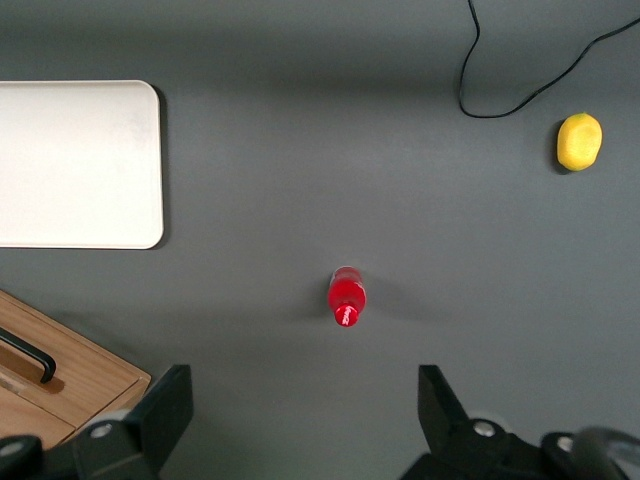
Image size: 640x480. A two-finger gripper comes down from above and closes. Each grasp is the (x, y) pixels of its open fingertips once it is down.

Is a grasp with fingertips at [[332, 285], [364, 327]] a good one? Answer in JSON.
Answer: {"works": true}

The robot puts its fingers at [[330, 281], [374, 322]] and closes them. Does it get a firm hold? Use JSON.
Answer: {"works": true}

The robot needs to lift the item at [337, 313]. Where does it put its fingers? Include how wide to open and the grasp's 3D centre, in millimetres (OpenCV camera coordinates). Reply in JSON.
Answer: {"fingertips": [[323, 287], [370, 327]], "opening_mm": 77, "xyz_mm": [27, 84, 479]}

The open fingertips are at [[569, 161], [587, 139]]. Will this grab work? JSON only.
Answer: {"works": false, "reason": "too_narrow"}

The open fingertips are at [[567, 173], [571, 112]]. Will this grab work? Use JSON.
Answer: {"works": true}

